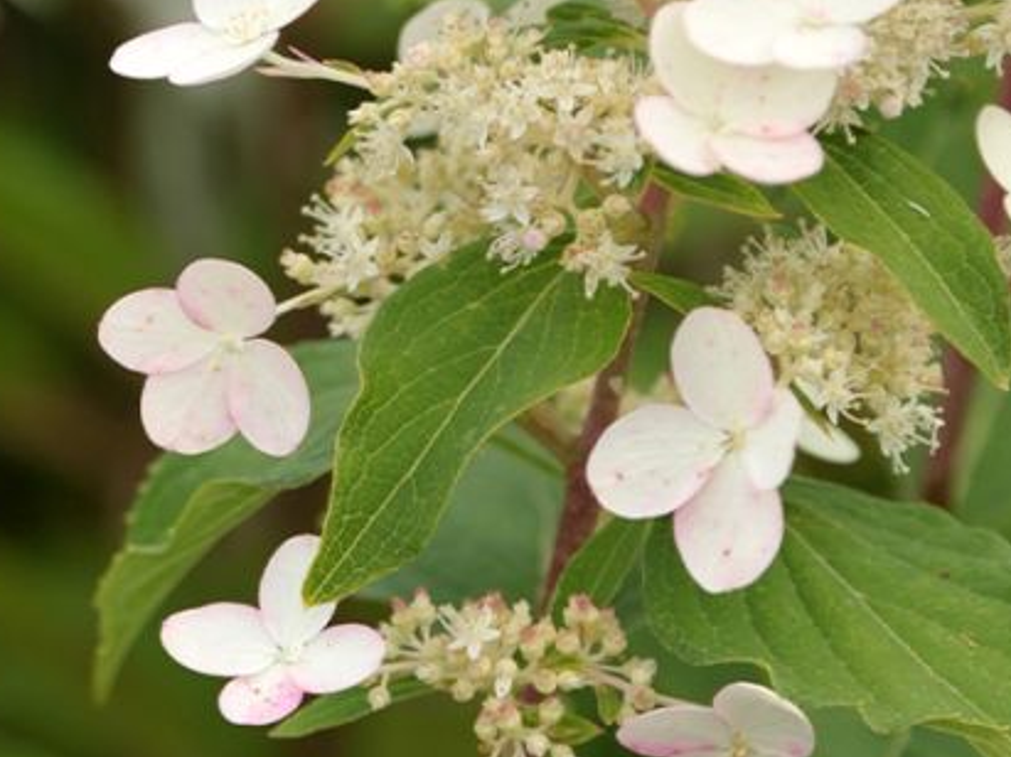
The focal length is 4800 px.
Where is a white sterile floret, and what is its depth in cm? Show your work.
Location: (709, 453)
Edges: (702, 586), (717, 305)
Size in the image = √((717 − 702)² + (586 − 305)²) = 281 px
Physical size ≈ 3.0 cm
Depth = focal length × physical size / size in the image = 4800 × 3.0 / 281 = 51.2 cm
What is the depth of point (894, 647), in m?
0.52
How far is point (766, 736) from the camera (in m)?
0.52
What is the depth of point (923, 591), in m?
0.53
